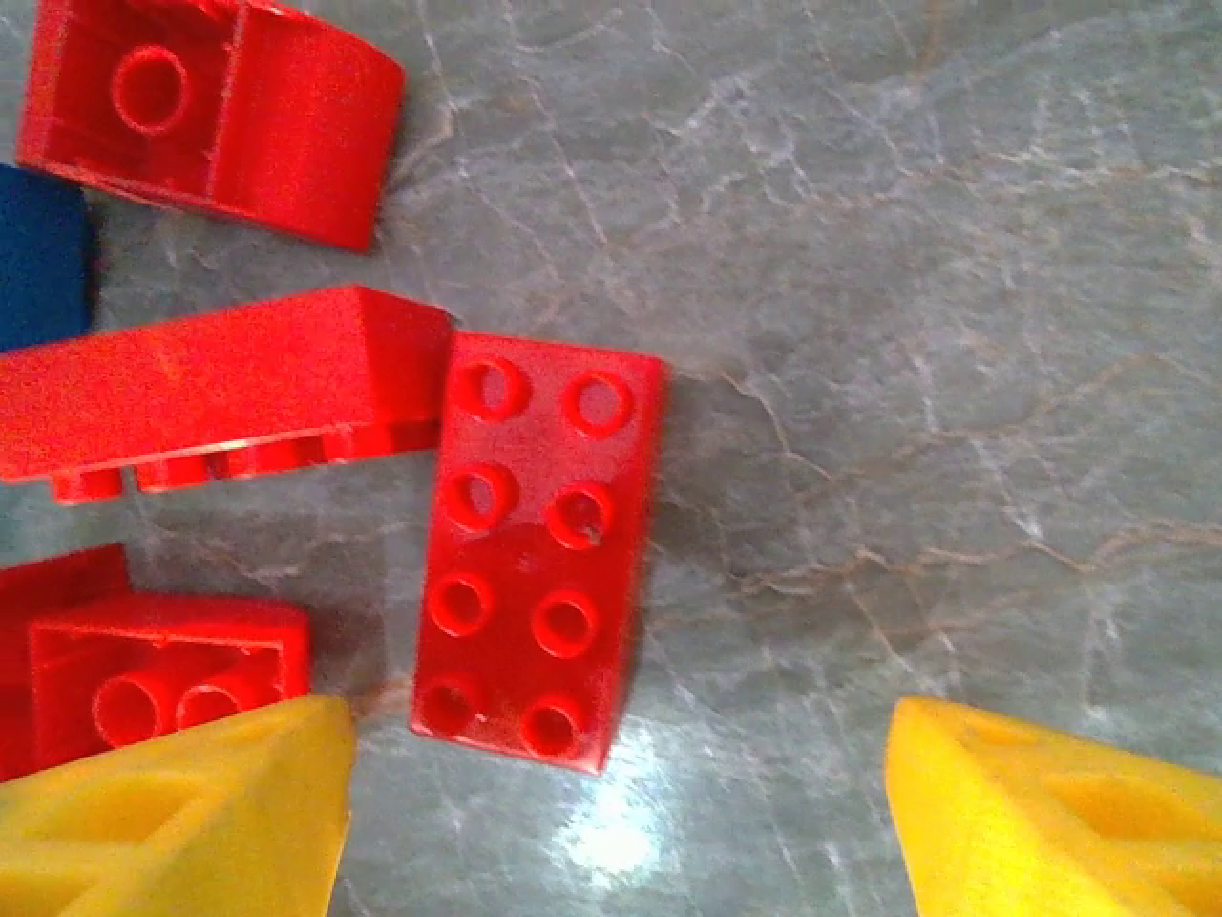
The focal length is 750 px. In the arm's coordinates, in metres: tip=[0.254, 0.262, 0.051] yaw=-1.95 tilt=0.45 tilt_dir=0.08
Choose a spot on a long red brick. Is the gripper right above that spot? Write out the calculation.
Long red brick: pixel (212, 392)
Where the gripper would land: (664, 646)
Gap right in the picture ≈ -0.060 m
Gap up in the picture ≈ 0.043 m
Picture right, in the arm's axes = (cos(yaw), sin(yaw)) = (cos(-1.95), sin(-1.95)) = (-0.370, -0.929)
Picture up, in the arm's axes = (-sin(yaw), cos(yaw)) = (0.929, -0.370)
Move = gap right × picture right + gap up × picture up = -0.060 × (-0.370, -0.929) + 0.043 × (0.929, -0.370) = (0.062, 0.040) m
Goal = tip + move = (0.254, 0.262) + (0.062, 0.040) = (0.316, 0.302) m
Distance to move = √(0.062² + 0.040²) = 0.074 m
Lined up (within 0.02 m)? 0.074 ≥ 0.02, so no
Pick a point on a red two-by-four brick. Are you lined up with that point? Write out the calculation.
Red two-by-four brick: pixel (539, 554)
Where the gripper would land: (664, 646)
Gap right in the picture ≈ -0.016 m
Gap up in the picture ≈ 0.019 m
Picture right, in the arm's axes = (cos(yaw), sin(yaw)) = (cos(-1.95), sin(-1.95)) = (-0.370, -0.929)
Picture up, in the arm's axes = (-sin(yaw), cos(yaw)) = (0.929, -0.370)
Move = gap right × picture right + gap up × picture up = -0.016 × (-0.370, -0.929) + 0.019 × (0.929, -0.370) = (0.024, 0.008) m
Goal = tip + move = (0.254, 0.262) + (0.024, 0.008) = (0.278, 0.270) m
Distance to move = √(0.024² + 0.008²) = 0.025 m
Lined up (within 0.02 m)? 0.025 ≥ 0.02, so no
